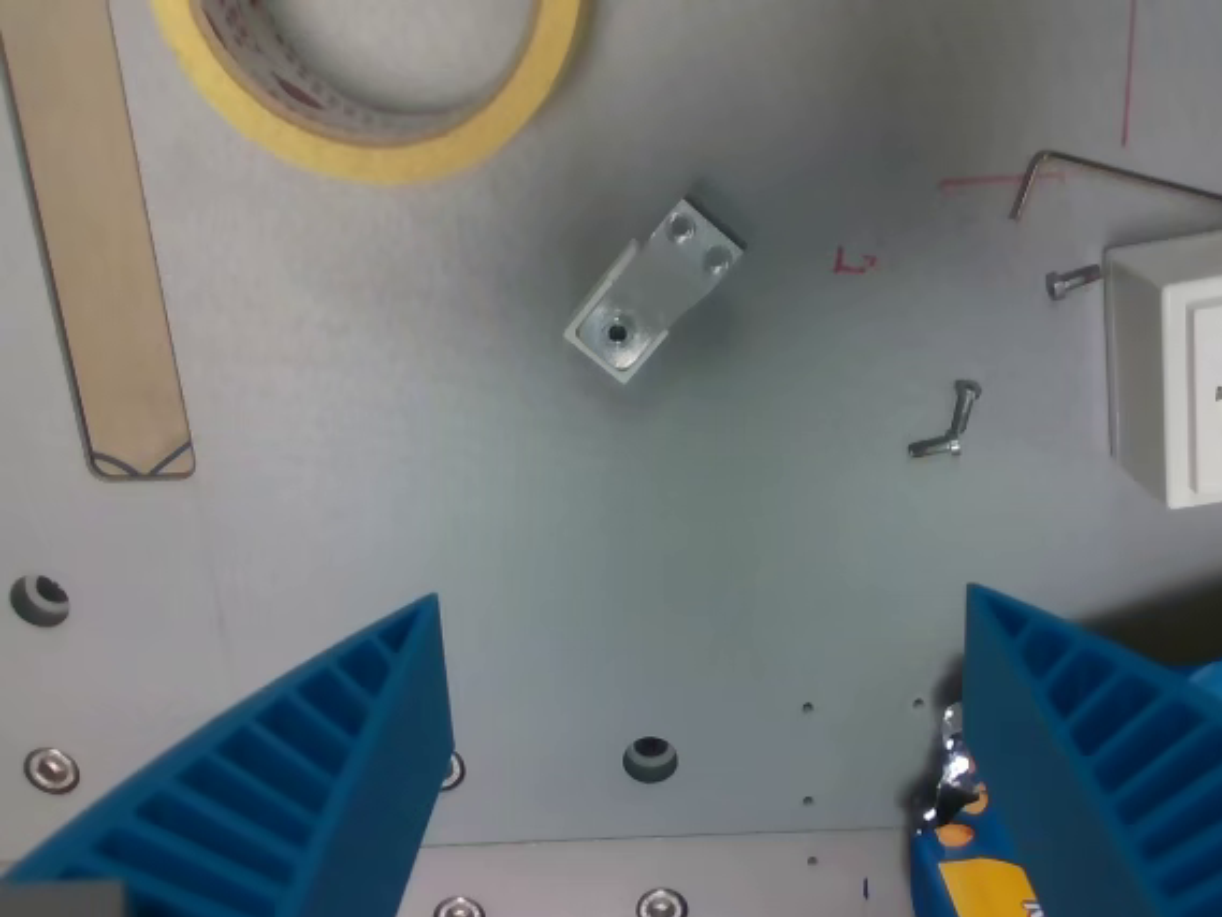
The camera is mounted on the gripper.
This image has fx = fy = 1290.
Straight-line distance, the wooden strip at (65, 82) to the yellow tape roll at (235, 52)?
~7.4cm.
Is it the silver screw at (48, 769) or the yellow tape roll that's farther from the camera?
The silver screw.
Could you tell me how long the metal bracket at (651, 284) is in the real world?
~5.0cm.
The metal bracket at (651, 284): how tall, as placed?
~3.2cm.
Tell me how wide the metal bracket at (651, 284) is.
~2.1cm.
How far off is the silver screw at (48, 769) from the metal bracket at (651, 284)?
~26.4cm.
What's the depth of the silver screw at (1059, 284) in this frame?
~36.7cm.
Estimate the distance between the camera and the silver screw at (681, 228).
~33.3cm.
